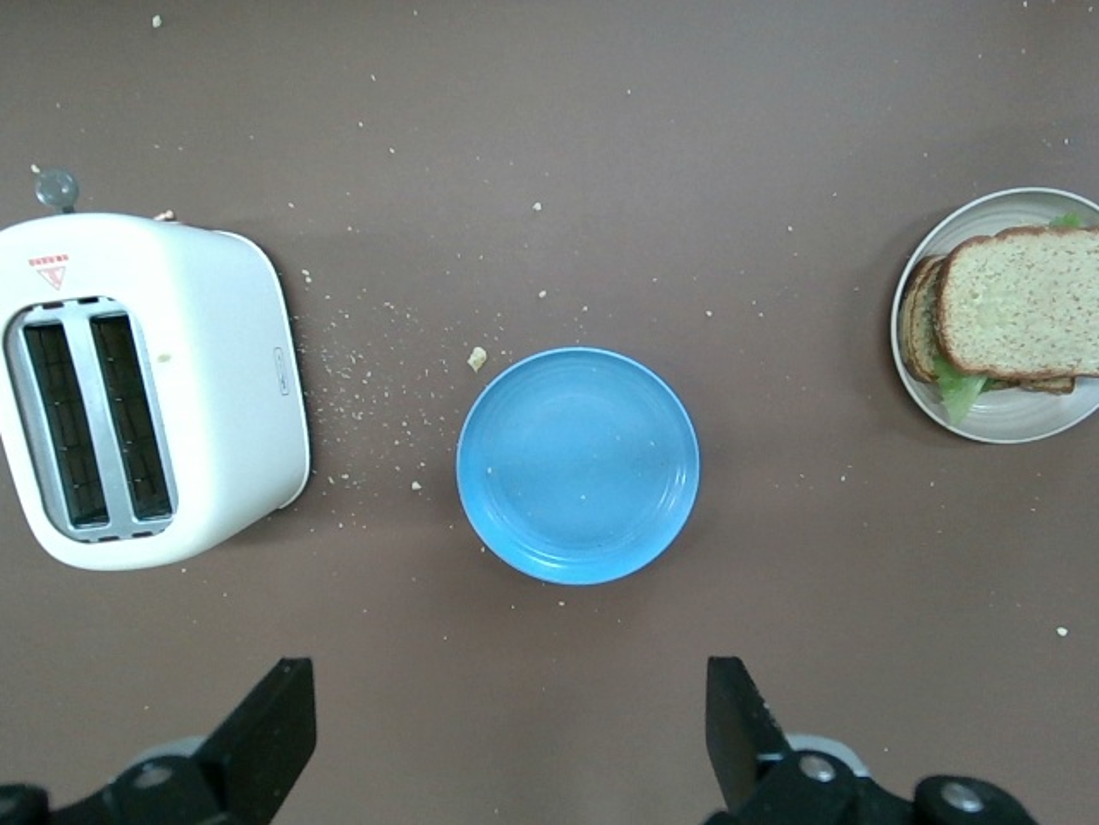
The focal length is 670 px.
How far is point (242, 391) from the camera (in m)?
0.451
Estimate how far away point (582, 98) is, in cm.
51.8
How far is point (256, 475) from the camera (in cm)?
46.2
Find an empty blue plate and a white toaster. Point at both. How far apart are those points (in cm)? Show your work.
Empty blue plate: at (581, 464), depth ≈ 55.9 cm
White toaster: at (146, 387), depth ≈ 39.6 cm
Difference in the image plane ≈ 27.3 cm
Depth difference = 55.9 - 39.6 = 16.3 cm
Total distance = √(difference in the image plane² + depth difference²) = √(27.3² + 16.3²) = 31.8 cm
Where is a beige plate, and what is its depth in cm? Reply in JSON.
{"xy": [1013, 423], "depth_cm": 53.8}
